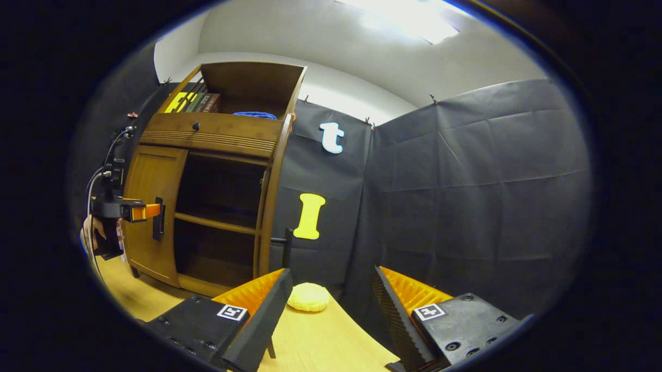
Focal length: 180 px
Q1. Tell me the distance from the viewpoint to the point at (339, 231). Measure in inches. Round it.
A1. Approx. 46 in.

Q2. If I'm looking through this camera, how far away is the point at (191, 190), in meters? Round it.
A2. Approx. 0.65 m.

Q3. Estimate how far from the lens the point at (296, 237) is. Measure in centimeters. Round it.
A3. Approx. 105 cm.

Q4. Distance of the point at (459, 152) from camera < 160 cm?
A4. Yes.

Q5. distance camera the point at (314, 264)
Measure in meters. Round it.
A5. Approx. 1.07 m.

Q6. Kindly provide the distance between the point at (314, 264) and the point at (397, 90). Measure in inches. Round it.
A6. Approx. 117 in.

